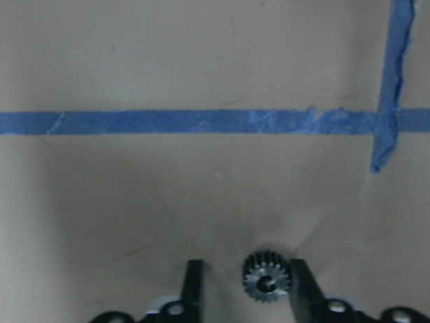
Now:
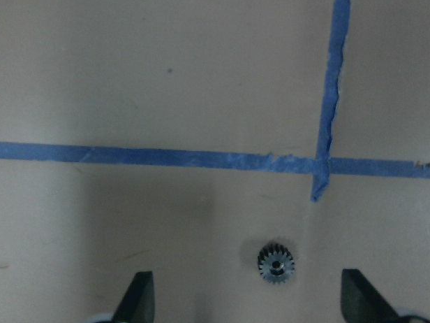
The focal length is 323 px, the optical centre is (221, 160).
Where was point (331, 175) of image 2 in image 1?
[400, 134]
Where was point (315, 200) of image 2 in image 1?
[377, 170]
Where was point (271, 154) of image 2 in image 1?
[312, 108]
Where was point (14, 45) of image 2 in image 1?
out of view
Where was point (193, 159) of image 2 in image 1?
[201, 121]
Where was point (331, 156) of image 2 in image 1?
[401, 106]
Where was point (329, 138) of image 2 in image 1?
[399, 79]
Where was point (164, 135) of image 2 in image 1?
[158, 89]
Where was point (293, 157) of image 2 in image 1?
[345, 112]
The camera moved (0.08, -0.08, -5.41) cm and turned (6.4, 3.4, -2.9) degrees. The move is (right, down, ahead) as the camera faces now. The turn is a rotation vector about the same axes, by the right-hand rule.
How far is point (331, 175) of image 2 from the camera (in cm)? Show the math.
In image 1: (400, 134)
Lens distortion: small
Without the rotation = (400, 134) rotated by (-6.4, -3.4, 2.9) degrees = (376, 179)
Parallax in x = 376 - 331 = 45 px
Pixels from centre = 376 - 221 = 155 px
Depth = (focal length · move right - pixels from centre · move ahead) / parallax = (323 · 0.08 - 155 · (-5.41)) / 45 = (25.84 - (-838.55)) / 45 = 864.39 / 45 = 19.2 cm
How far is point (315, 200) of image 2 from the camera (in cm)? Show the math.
In image 1: (377, 170)
Lens distortion: small
Without the rotation = (377, 170) rotated by (-6.4, -3.4, 2.9) degrees = (354, 213)
Parallax in x = 354 - 315 = 39 px
Pixels from centre = 354 - 221 = 133 px
Depth = (focal length · move right - pixels from centre · move ahead) / parallax = (323 · 0.08 - 133 · (-5.41)) / 39 = (25.84 - (-719.53)) / 39 = 745.37 / 39 = 19.1 cm
